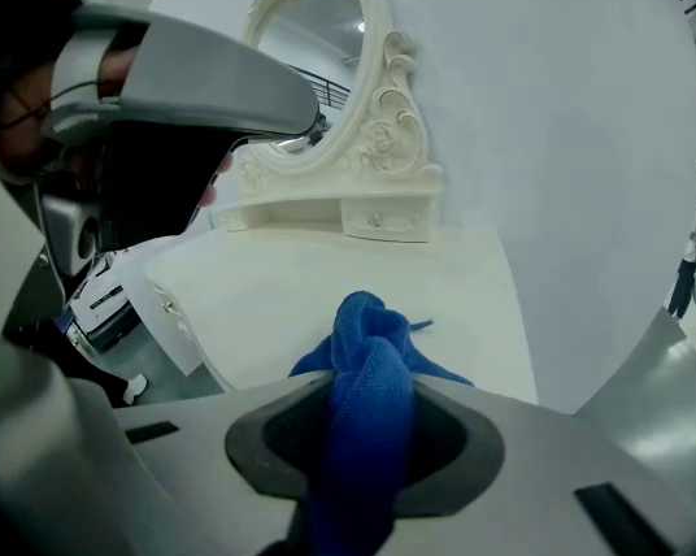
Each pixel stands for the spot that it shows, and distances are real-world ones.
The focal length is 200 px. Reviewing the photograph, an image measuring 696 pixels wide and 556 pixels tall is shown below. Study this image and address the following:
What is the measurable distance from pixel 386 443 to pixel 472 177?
43.2cm

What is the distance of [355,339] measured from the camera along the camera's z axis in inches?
4.03

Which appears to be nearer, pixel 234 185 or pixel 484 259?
pixel 484 259

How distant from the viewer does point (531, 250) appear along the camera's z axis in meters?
0.305

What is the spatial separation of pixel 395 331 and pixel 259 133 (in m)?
0.125

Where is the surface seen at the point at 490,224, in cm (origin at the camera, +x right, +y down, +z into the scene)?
(28.9, -11.0, 33.4)

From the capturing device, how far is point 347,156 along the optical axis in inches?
15.90

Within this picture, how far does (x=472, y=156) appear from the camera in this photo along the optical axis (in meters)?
0.299

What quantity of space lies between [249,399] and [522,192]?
0.475 meters

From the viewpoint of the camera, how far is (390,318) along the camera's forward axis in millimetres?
114

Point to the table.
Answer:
(338, 279)

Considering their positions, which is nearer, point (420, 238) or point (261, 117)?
point (261, 117)

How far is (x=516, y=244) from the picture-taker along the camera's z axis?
1.053ft

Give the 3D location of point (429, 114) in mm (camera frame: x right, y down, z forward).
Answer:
(155, -325, 301)

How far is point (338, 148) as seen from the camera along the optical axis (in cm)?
40.3

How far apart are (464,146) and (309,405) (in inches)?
17.74

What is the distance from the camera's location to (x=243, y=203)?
0.545 metres

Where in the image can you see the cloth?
(369, 344)

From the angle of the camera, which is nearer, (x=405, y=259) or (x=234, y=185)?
(x=405, y=259)
